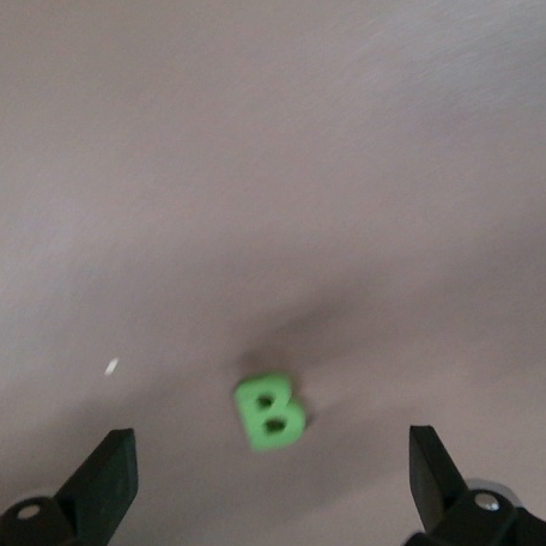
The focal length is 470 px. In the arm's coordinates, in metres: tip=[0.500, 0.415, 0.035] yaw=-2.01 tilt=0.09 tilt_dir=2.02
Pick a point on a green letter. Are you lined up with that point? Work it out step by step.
Green letter: pixel (272, 417)
Spot straight below the gripper: (280, 394)
Gap right in the image ≈ -0.003 m
Gap up in the image ≈ -0.009 m
Image right, in the arm's axes = (cos(yaw), sin(yaw)) = (cos(-2.01), sin(-2.01)) = (-0.425, -0.905)
Image up, in the arm's axes = (-sin(yaw), cos(yaw)) = (0.905, -0.425)
Move = gap right × image right + gap up × image up = -0.003 × (-0.425, -0.905) + (-0.009) × (0.905, -0.425) = (-0.007, 0.007) m
Goal = tip + move = (0.500, 0.415) + (-0.007, 0.007) = (0.493, 0.422) m
Length of the move = √((-0.007)² + 0.007²) = 0.010 m
Lined up (within 0.02 m)? 0.010 < 0.02, so yes
